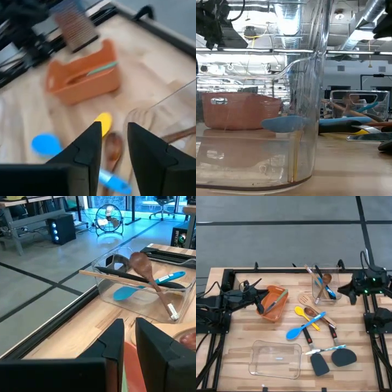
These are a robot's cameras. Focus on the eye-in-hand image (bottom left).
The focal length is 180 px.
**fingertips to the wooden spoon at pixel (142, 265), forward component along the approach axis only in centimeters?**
35.7cm

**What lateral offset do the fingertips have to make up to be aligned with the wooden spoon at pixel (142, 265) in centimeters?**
right 5.9cm

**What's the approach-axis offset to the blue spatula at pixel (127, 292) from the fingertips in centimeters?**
35.4cm

